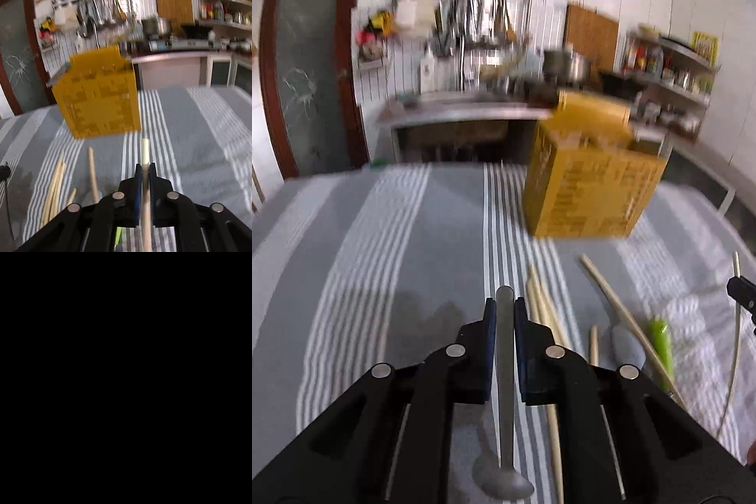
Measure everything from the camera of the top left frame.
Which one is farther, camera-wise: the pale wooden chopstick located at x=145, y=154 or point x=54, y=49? Point x=54, y=49
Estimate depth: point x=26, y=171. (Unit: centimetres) About 25.7 centimetres
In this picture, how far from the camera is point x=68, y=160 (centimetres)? About 27.1 centimetres
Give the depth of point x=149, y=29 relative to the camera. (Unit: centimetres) About 95.2 centimetres
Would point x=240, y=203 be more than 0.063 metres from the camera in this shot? Yes
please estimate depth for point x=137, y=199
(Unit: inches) About 2.9 inches
